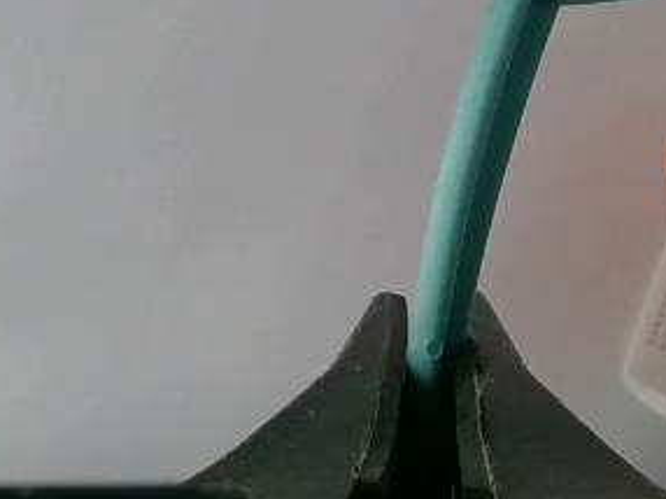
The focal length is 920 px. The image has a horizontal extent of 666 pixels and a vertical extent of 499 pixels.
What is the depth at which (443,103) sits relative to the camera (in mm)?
909

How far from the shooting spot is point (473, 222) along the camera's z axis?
10.3cm

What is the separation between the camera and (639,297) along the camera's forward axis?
3.126 ft

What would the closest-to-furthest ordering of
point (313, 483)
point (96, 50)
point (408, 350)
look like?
point (313, 483), point (408, 350), point (96, 50)

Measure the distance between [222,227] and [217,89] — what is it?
13.2cm

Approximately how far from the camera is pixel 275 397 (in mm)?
926

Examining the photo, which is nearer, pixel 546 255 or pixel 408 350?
pixel 408 350

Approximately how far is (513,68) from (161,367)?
84.7 centimetres

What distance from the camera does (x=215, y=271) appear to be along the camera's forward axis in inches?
35.70

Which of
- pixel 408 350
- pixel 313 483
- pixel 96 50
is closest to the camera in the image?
pixel 313 483

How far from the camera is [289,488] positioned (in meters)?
0.074

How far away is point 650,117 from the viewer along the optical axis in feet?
3.060

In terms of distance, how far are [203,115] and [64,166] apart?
0.445 ft

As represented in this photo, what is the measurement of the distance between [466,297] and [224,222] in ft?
2.633

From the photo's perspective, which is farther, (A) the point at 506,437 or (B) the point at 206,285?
(B) the point at 206,285

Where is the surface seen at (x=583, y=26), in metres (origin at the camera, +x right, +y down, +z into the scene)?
(0.261, -0.232, 0.915)

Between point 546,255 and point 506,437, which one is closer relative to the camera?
point 506,437

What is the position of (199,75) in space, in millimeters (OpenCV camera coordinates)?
(-125, -167, 885)

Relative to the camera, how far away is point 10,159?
0.881 meters

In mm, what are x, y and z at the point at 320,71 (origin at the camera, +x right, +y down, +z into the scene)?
(-11, -175, 894)

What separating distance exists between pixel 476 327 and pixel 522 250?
83.5cm

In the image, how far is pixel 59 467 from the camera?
3.002 feet

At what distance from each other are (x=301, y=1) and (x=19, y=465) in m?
0.511
